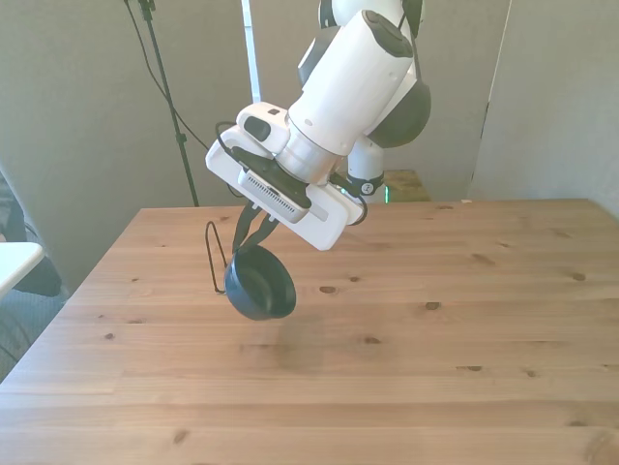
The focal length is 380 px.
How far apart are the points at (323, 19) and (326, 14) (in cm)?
1.7
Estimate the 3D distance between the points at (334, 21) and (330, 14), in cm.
1.6
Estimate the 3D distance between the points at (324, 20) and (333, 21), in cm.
2.2
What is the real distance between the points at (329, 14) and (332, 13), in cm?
0.7
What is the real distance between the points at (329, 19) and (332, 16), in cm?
1.1
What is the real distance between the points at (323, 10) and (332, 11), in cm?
2.5
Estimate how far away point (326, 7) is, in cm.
75.5
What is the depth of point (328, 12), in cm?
75.6
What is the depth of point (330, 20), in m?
0.77
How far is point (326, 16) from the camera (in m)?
0.77
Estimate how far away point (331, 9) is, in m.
0.75
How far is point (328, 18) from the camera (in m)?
0.77
